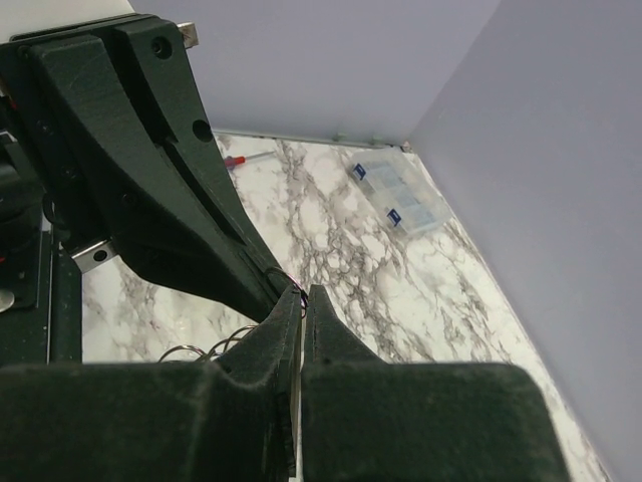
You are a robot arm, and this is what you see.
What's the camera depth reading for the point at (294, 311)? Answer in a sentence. Its depth is about 113 millimetres.
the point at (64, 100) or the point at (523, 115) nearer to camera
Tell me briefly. The point at (64, 100), I think.
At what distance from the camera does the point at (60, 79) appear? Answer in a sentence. It's 126 millimetres away.
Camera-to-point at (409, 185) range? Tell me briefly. 816 millimetres or so.
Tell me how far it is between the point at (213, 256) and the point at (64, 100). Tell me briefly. Around 71 millimetres, point to point.
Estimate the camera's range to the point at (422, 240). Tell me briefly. 774 millimetres from the camera.
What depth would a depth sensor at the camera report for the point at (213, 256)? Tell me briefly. Maybe 152 millimetres.
